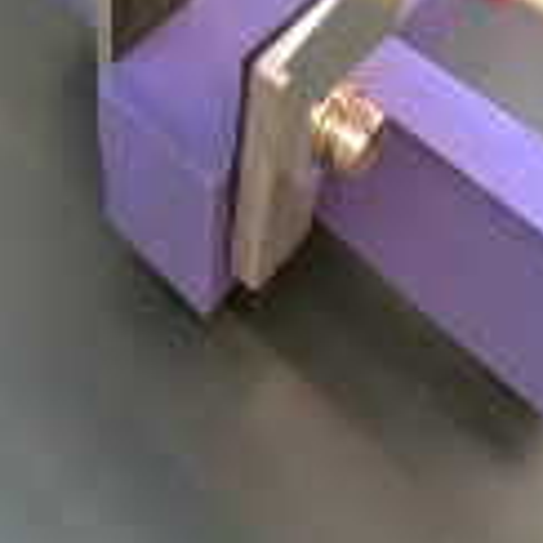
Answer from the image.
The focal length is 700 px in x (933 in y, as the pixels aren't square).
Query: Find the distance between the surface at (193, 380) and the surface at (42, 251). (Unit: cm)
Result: approx 4.5 centimetres
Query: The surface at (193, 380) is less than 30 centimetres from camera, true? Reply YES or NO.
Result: YES
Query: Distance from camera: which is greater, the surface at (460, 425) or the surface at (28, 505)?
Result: Probably the surface at (460, 425).
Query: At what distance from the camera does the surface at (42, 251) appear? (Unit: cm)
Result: Approximately 16.1 centimetres.
